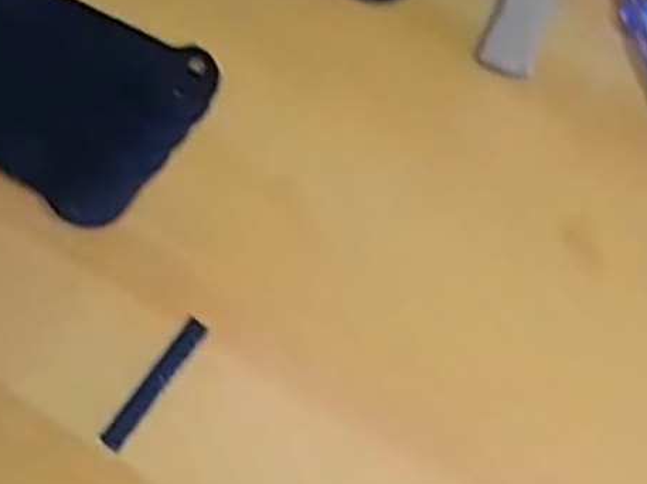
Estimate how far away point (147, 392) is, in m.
0.29
